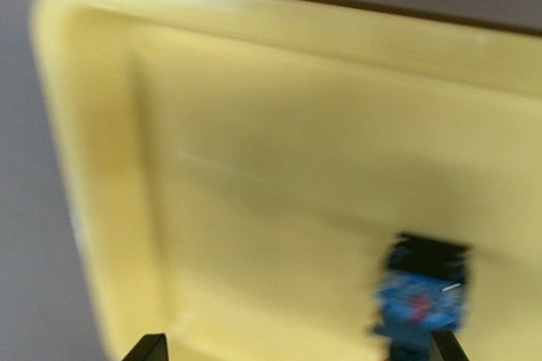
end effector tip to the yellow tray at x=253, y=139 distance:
93 millimetres
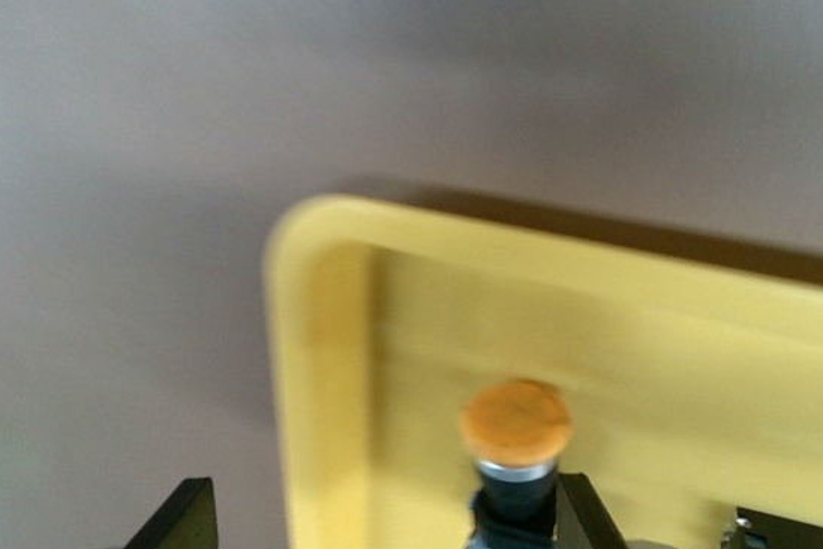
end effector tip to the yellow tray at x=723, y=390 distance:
109 millimetres
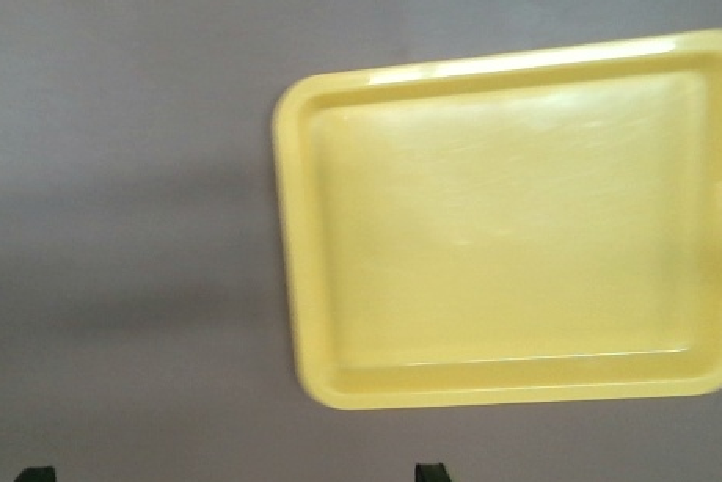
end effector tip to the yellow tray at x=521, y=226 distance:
374 millimetres
